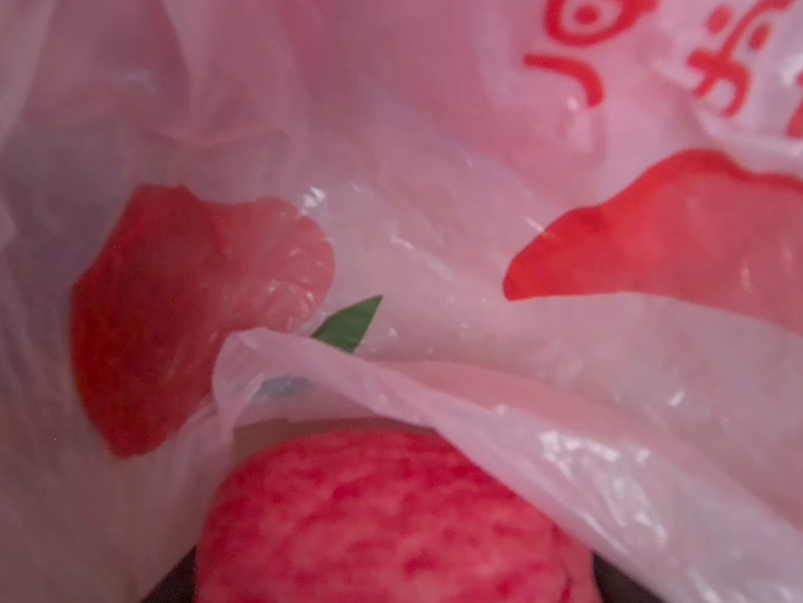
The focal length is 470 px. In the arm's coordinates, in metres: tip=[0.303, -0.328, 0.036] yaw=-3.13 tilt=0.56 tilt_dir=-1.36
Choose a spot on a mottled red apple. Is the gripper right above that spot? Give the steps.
Mottled red apple: pixel (397, 578)
Spot straight below the gripper: (395, 560)
Error right in the image ≈ 0.005 m
Error up in the image ≈ 0.012 m (as if seen from straight overhead; perspective puts the point's pixel below the landing spot)
Image right, in the arm's axes = (cos(yaw), sin(yaw)) = (cos(-3.13), sin(-3.13)) = (-1.000, -0.012)
Image up, in the arm's axes = (-sin(yaw), cos(yaw)) = (0.012, -1.000)
Move = error right * image right + error up * image up = 0.005 * (-1.000, -0.012) + 0.012 * (0.012, -1.000) = (-0.005, -0.012) m
New position = tip + move = (0.303, -0.328) + (-0.005, -0.012) = (0.298, -0.340) m
Distance to move = sqrt((-0.005)^2 + (-0.012)^2) = 0.013 m
Lined up (within 0.02 m)? 0.013 < 0.02, so yes
